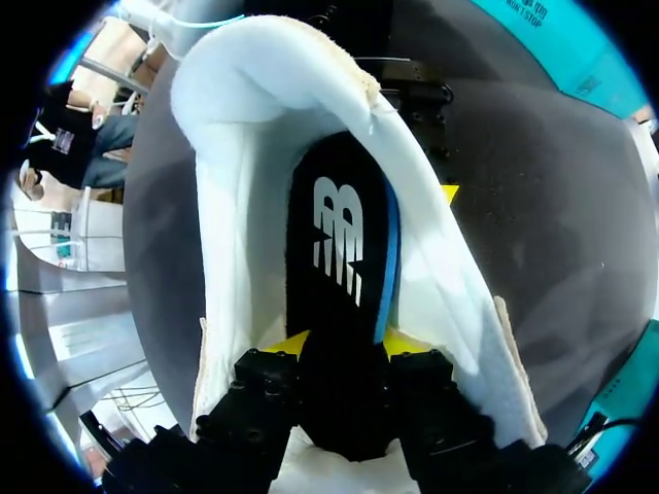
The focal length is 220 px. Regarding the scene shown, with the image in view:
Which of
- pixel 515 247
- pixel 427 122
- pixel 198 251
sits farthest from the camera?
pixel 198 251

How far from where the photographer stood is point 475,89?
12.0 cm

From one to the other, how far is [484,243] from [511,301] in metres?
0.05

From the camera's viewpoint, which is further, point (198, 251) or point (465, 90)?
point (198, 251)

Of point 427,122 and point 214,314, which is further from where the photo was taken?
point 427,122

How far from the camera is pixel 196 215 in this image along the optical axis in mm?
166

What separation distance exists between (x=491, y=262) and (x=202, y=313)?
24.2 cm

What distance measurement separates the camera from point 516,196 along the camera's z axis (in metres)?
0.12

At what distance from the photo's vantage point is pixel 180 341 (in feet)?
0.57

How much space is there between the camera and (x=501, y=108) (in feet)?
0.38

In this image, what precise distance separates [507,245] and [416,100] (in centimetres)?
11.2

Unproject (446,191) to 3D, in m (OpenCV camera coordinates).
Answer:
(0.049, -0.029, 0.092)

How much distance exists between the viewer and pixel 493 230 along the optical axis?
0.402 feet

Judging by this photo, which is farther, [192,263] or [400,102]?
[192,263]

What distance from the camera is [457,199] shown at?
0.13m

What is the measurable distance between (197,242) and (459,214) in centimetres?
21.5

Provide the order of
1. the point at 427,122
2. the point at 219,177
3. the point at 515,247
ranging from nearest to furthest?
the point at 219,177 < the point at 427,122 < the point at 515,247

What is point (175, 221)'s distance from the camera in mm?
173

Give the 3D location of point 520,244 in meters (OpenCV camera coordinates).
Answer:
(0.127, -0.006, 0.118)

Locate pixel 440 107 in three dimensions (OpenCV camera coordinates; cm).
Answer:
(5.4, -8.2, 9.3)

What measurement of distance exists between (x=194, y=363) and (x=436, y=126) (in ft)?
0.97

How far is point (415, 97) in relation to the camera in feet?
0.29

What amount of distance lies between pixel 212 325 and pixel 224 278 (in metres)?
0.02
